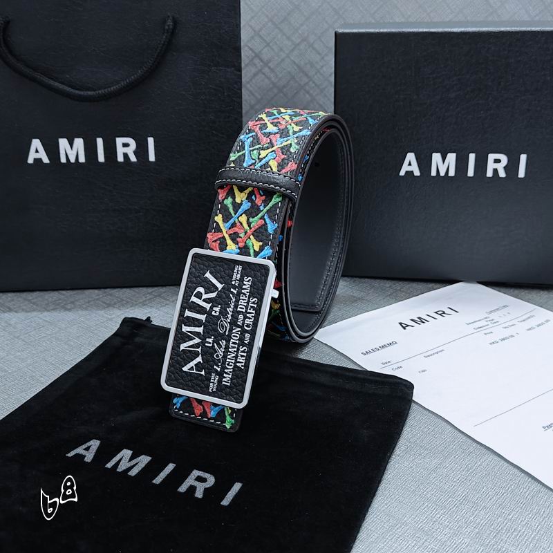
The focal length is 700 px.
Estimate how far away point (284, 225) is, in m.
0.378
